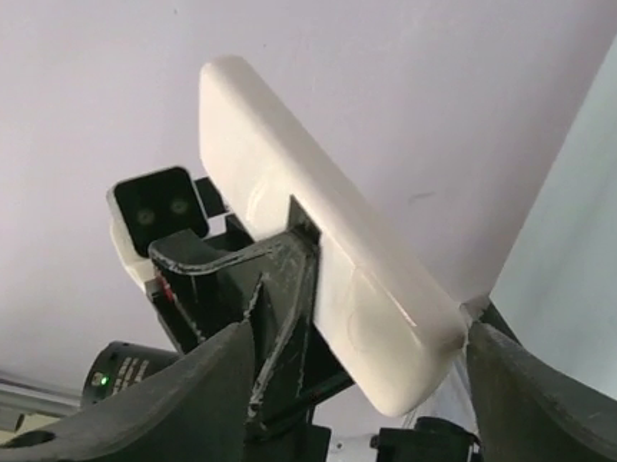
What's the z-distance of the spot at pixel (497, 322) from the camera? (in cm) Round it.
65 cm from the camera.

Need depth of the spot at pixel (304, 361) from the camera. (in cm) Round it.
22 cm.

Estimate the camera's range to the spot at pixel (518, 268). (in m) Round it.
About 0.63 m.

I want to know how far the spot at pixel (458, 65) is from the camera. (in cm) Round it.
I'd say 63 cm.

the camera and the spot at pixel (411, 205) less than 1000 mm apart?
yes

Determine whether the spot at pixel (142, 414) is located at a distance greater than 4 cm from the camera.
yes

